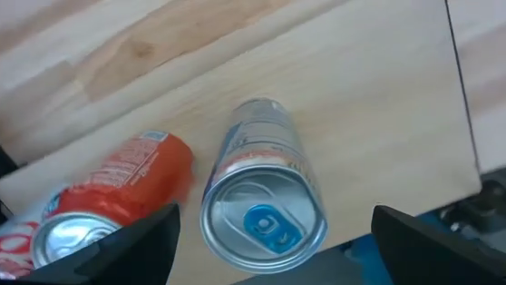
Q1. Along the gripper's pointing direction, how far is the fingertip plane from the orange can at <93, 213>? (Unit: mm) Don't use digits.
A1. Nineteen millimetres

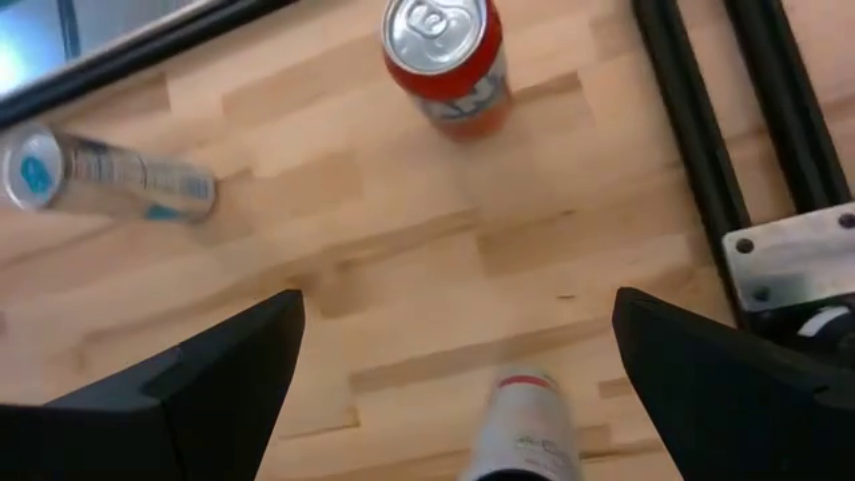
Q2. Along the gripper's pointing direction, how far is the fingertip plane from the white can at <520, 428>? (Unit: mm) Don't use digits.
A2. Sixty-seven millimetres

